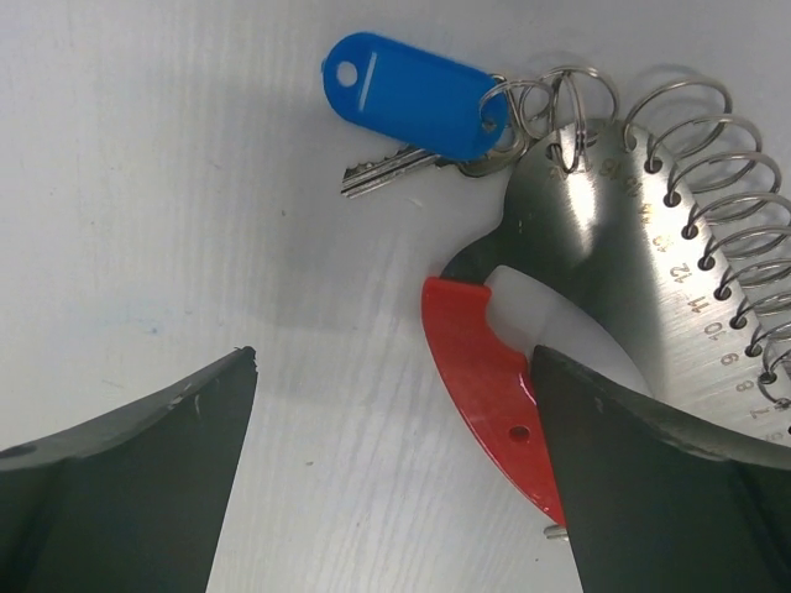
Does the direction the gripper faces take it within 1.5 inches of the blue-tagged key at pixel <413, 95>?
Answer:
no
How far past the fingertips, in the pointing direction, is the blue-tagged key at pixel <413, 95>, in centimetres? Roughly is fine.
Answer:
4 centimetres
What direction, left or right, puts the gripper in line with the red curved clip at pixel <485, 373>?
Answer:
right
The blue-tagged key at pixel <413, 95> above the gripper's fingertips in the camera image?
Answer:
yes
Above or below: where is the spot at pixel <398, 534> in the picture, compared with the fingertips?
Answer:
below
